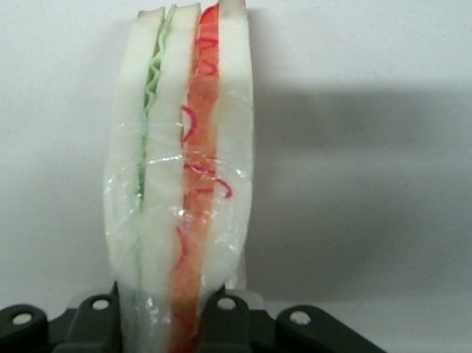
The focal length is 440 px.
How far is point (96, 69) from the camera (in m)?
0.217
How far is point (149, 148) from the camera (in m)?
0.153
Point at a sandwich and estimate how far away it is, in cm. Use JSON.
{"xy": [181, 181], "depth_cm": 14.5}
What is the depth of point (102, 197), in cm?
23.6
